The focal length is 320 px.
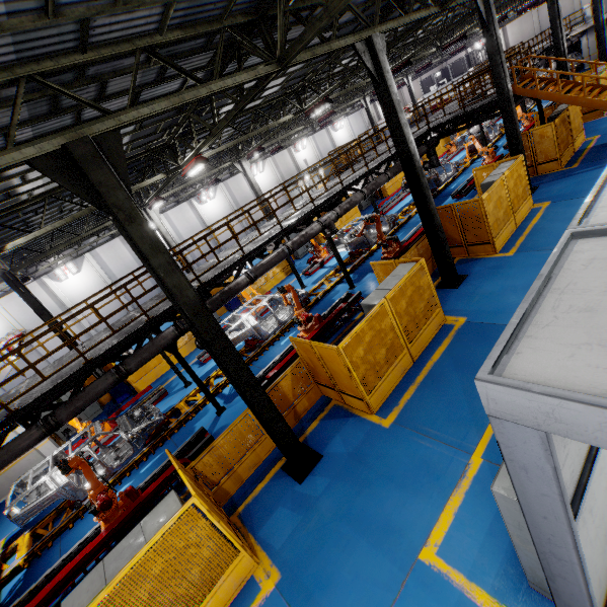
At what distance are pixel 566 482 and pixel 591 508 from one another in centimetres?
82

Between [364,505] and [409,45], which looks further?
[409,45]

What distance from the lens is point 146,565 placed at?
5.21m

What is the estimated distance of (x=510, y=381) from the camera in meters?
1.96

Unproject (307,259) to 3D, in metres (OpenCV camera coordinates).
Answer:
(0.25, -2.88, 21.27)

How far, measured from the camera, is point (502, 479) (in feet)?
12.2

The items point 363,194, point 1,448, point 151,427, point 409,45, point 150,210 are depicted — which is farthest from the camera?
point 409,45

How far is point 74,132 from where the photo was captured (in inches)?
199

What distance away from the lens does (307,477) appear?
301 inches

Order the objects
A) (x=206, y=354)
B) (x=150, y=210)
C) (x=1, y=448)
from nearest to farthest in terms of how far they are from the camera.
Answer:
1. (x=1, y=448)
2. (x=206, y=354)
3. (x=150, y=210)

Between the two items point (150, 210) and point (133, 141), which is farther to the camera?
point (150, 210)

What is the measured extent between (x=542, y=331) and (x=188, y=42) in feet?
26.8

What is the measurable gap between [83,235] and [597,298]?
21.2 m

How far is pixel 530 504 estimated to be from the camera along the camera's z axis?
2497 millimetres

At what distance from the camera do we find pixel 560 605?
10.3 ft

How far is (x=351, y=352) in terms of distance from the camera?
25.5 ft

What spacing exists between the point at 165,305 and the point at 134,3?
794 cm

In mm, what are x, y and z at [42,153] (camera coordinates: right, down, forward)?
(-3937, -2261, 4809)

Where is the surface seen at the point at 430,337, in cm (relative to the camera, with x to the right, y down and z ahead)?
(376, 102, 971)

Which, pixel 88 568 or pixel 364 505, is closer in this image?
pixel 364 505

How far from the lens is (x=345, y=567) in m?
5.71

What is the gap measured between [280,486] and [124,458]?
639 cm

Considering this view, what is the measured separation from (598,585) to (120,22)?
9.15m
